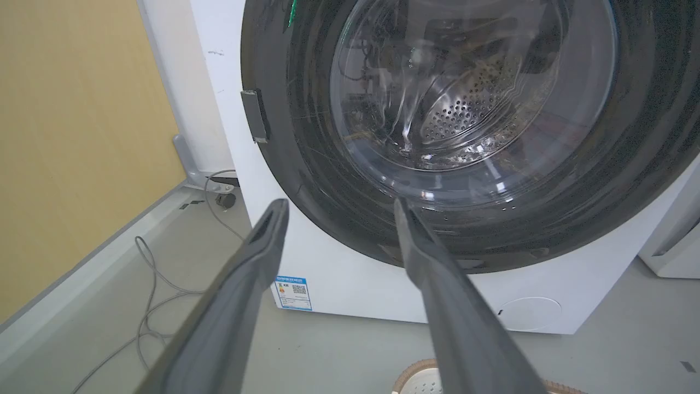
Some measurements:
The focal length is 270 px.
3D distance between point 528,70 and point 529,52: 20 mm
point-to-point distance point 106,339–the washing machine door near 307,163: 661 mm
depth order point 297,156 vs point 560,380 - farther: point 560,380
